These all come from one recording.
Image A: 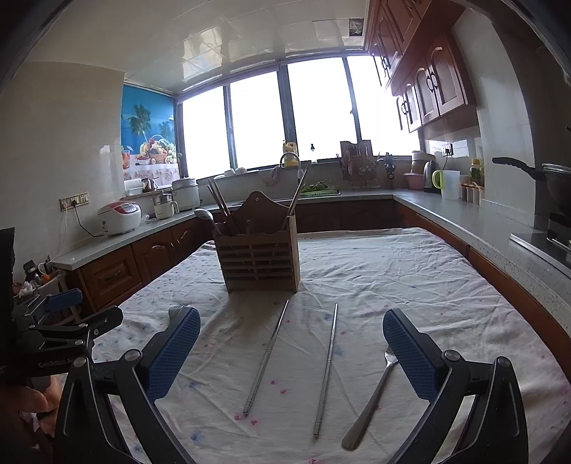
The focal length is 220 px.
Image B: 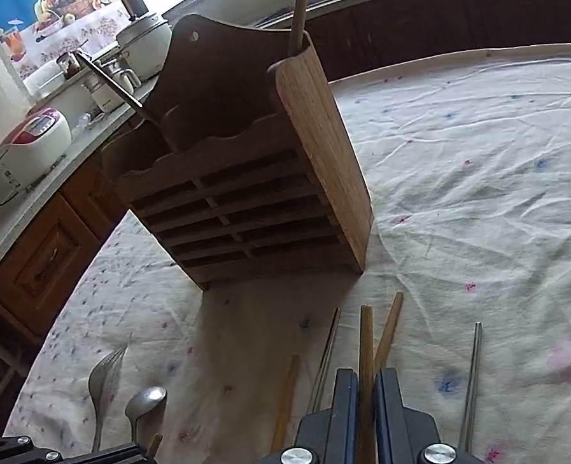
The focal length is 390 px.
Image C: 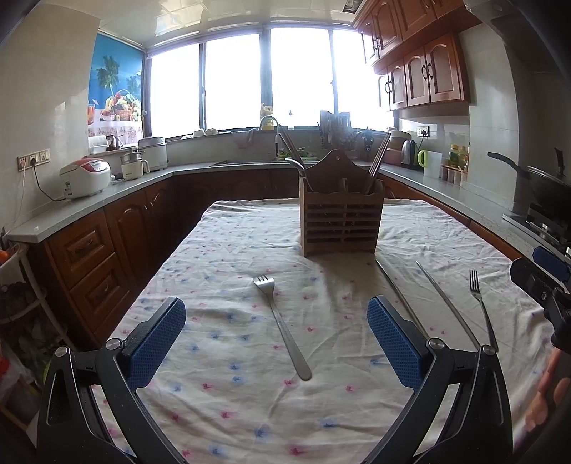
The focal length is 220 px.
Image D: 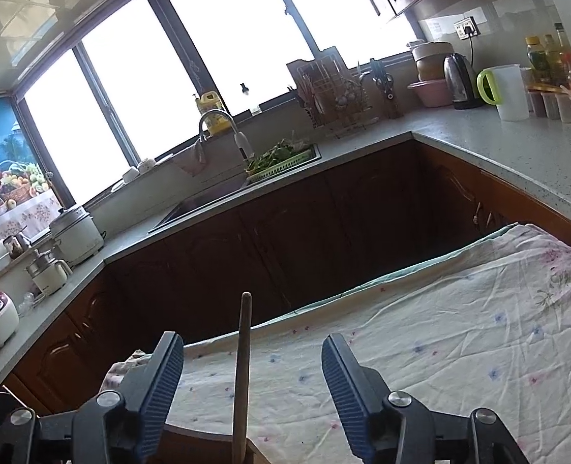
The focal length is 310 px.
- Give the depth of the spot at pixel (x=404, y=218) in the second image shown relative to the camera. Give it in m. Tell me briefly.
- About 0.265 meters from the camera.
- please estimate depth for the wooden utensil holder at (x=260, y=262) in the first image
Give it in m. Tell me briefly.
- About 0.393 meters.
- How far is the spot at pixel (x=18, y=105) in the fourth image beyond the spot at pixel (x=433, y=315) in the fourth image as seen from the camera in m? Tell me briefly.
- Estimated 1.258 meters.
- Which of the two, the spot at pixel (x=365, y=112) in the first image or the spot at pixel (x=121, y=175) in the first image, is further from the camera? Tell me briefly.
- The spot at pixel (x=365, y=112) in the first image sits farther back.
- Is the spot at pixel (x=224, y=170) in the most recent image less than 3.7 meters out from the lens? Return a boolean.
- True
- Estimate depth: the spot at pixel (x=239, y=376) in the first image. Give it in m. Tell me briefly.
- It's roughly 0.218 meters from the lens.
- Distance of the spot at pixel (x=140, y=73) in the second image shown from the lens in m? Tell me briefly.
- It's about 1.694 meters away.
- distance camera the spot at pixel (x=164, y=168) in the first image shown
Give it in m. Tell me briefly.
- The spot at pixel (x=164, y=168) in the first image shown sits about 1.997 meters away.
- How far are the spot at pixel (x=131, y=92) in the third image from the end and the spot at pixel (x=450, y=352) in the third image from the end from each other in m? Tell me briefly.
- Around 1.634 meters.
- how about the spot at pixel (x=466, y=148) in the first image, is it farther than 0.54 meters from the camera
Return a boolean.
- True
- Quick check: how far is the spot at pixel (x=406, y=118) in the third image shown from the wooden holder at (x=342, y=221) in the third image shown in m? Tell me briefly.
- Best guess: 1.992 meters.
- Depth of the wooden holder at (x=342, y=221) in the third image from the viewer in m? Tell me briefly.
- Somewhere near 0.365 meters.
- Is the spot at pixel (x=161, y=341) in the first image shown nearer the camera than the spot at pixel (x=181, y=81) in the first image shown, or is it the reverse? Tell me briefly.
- The spot at pixel (x=161, y=341) in the first image shown, by the look of it.
